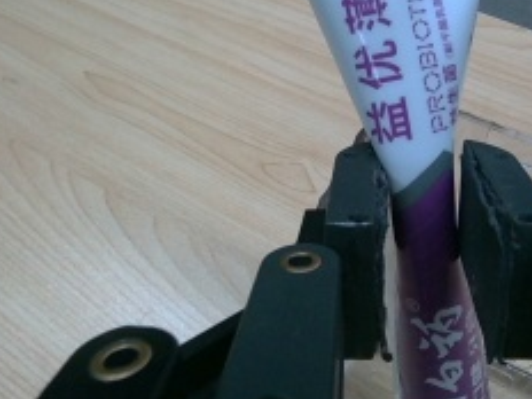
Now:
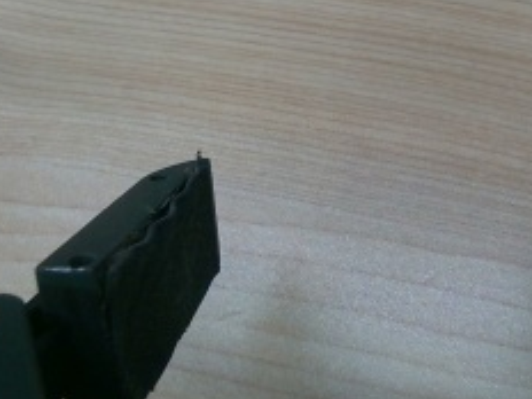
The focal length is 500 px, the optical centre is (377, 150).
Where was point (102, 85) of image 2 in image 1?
out of view
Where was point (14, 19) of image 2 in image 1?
out of view
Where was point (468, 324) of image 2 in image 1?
out of view
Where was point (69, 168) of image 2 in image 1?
out of view
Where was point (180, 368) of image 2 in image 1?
out of view
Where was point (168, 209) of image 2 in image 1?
on the gripper
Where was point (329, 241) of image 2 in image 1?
out of view
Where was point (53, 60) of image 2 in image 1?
out of view
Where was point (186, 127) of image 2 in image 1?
out of view
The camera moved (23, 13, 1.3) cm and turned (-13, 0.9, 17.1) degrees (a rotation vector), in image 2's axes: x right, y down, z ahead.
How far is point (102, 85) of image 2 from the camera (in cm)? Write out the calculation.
In image 1: out of view, so can't triangulate
Depth by eye ≈ 15.1 cm
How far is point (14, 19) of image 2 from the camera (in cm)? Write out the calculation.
In image 1: out of view, so can't triangulate
Depth by eye ≈ 16.5 cm
